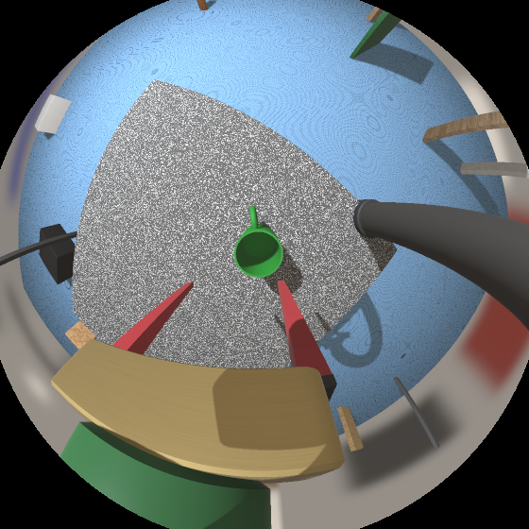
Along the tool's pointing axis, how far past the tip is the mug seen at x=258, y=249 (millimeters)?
198mm.
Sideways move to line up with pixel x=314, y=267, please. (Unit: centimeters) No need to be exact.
14cm to the right.
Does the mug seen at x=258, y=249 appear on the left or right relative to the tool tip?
Right.
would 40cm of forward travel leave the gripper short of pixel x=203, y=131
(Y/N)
N.
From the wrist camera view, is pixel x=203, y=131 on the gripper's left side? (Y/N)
Y.
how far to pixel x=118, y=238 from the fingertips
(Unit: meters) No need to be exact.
0.40m.
